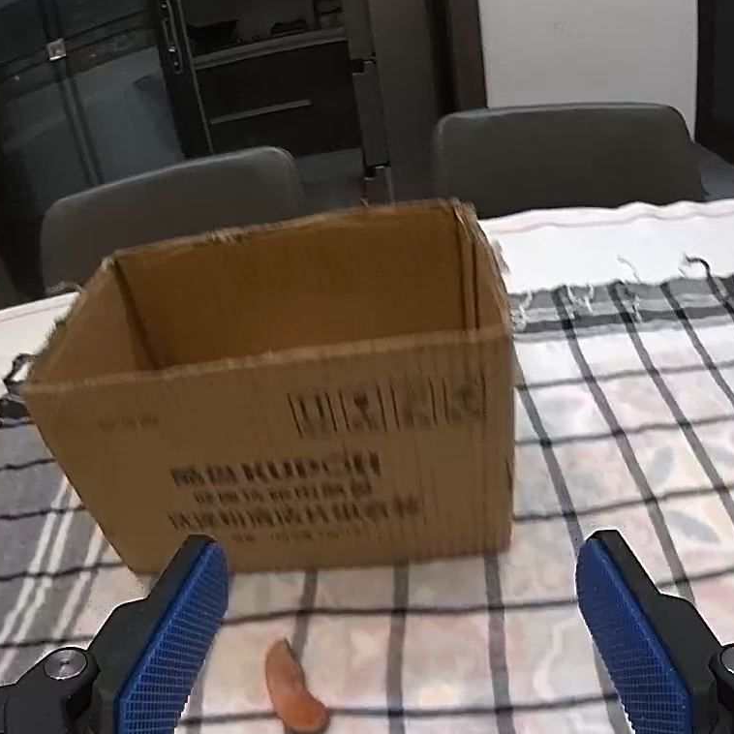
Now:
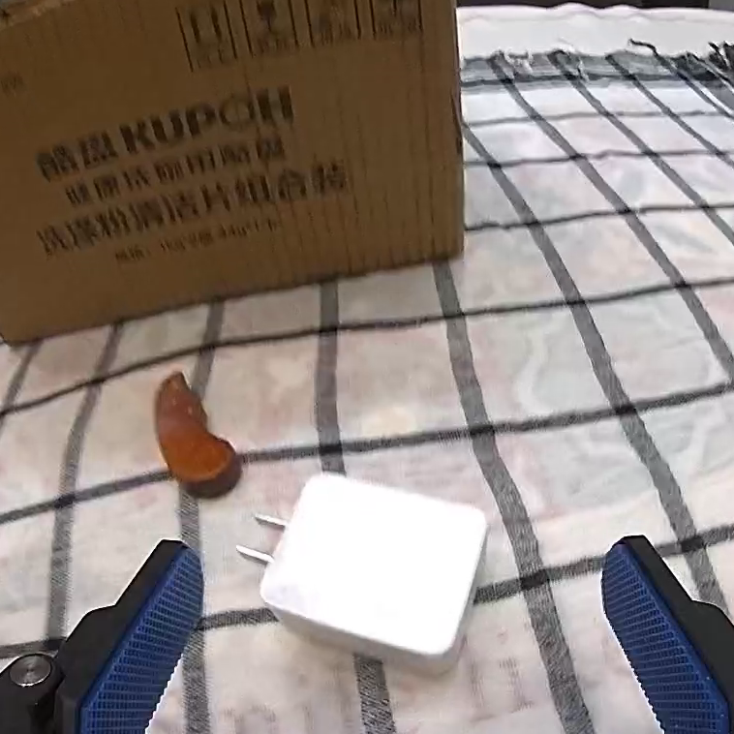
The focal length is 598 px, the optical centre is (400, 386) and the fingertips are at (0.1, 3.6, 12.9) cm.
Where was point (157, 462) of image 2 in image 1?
[265, 703]
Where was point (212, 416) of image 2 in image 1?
[309, 675]
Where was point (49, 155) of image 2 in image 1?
[181, 472]
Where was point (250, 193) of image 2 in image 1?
[343, 513]
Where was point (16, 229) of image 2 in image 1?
[149, 508]
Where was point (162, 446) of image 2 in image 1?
[270, 695]
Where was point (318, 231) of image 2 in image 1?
[395, 536]
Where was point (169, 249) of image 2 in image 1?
[277, 538]
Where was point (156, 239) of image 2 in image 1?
[266, 532]
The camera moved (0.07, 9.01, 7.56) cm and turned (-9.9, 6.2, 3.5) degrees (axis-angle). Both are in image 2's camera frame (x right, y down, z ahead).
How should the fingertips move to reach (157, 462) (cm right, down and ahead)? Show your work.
Match in image 1: (265, 703)
Lens distortion: too large to triangulate
Depth by eye: about 20.6 cm
Right of the camera: about -8.9 cm
Down from the camera: about 2.8 cm
From the fingertips = (right, down, depth) - fingertips = (-8.9, 2.8, 20.6) - (0.1, 3.6, 12.9) = (-9.0, -0.8, 7.7) cm
If I closed now, would that point be between the fingertips? no
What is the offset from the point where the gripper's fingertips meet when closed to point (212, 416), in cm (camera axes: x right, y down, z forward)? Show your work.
Match in image 1: (309, 675)
Lens distortion: too large to triangulate
Depth by eye: about 21.8 cm
Right of the camera: about -7.1 cm
Down from the camera: about 1.2 cm
From the fingertips = (right, down, depth) - fingertips = (-7.1, 1.2, 21.8) - (0.1, 3.6, 12.9) = (-7.2, -2.4, 8.9) cm
If I closed now, would that point be between the fingertips? no
